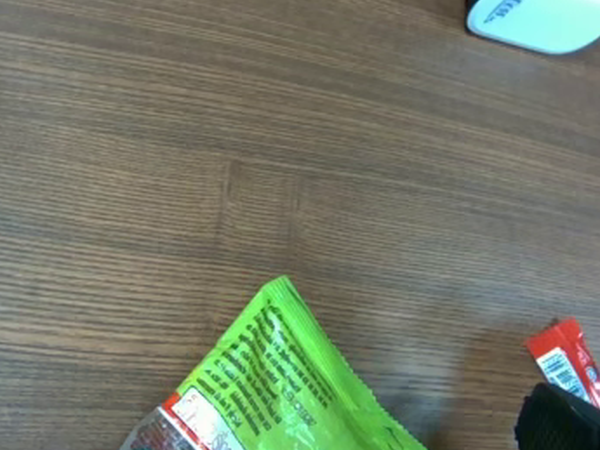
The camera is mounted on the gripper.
**How much does the wrist need to advance for the fingertips to be even with the green packet at column 270, row 449 (centimetres)?**
Roughly 9.1 centimeters.

**To get my fingers lined up with the green packet at column 270, row 449, which way and how far do I move sideways (centimetres)?**
1.1 centimeters to the right.

**What vertical correction in the tool frame aligns the tool tip with the green packet at column 270, row 449 (centimetres)?**
11.1 centimeters down.

